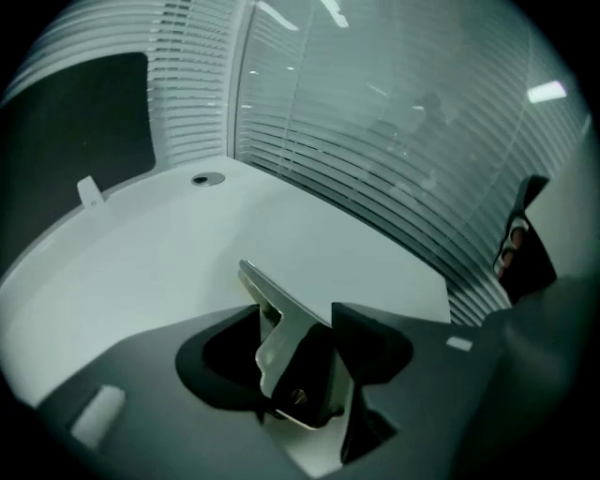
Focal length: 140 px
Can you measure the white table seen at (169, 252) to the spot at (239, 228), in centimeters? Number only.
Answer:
9.4
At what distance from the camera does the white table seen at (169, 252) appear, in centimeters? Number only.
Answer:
13.2
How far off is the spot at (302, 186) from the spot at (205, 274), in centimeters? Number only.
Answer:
29.4
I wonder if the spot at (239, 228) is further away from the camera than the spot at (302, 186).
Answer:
no
